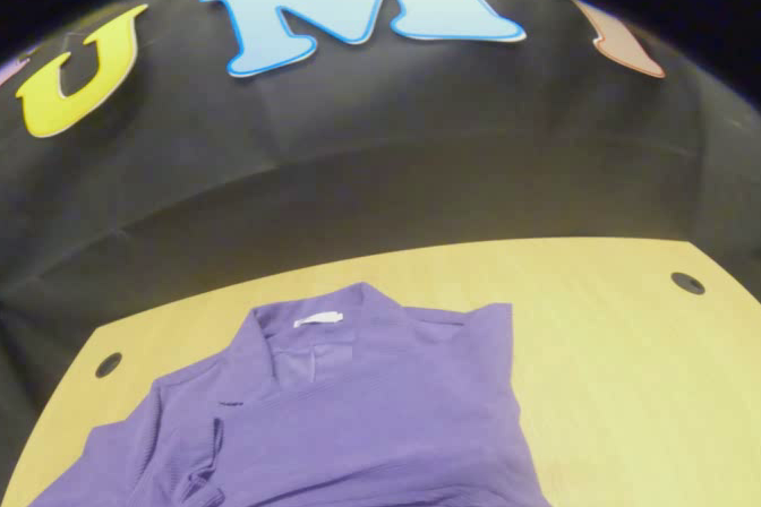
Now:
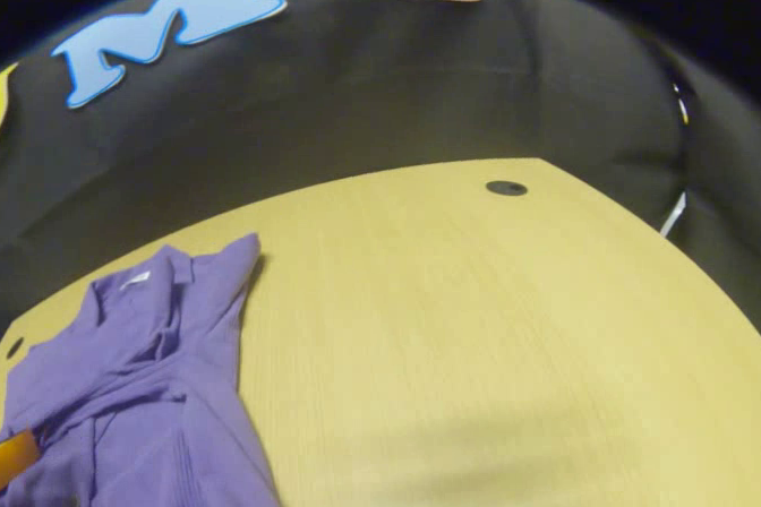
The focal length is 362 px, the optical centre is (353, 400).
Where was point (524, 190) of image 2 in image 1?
[702, 289]
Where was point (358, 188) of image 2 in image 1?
[559, 254]
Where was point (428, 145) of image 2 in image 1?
[613, 218]
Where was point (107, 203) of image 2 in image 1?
[261, 209]
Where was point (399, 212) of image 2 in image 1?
[620, 297]
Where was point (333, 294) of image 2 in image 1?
[610, 394]
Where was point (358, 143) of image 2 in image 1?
[557, 203]
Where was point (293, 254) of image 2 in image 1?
[540, 329]
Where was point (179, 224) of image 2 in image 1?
[348, 253]
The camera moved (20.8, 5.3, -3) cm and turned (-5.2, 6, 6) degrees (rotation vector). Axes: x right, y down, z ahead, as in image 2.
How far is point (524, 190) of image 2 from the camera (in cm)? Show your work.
In image 1: (702, 289)
Lens distortion: too large to triangulate
Estimated depth ≈ 35.3 cm
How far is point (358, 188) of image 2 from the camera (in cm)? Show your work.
In image 1: (559, 254)
Lens distortion: too large to triangulate
Estimated depth ≈ 43.7 cm
